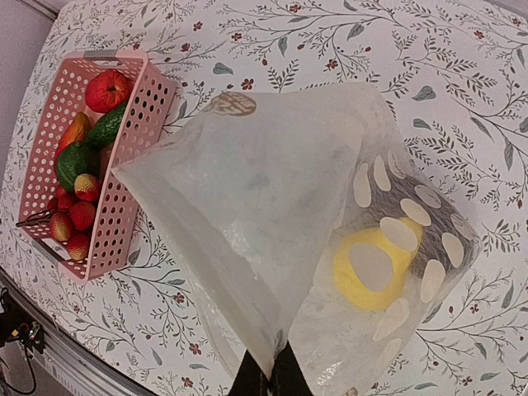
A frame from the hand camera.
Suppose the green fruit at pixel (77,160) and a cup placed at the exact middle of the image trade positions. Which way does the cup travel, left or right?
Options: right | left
left
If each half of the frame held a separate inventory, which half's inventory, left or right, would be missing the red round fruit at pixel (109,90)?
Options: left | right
right
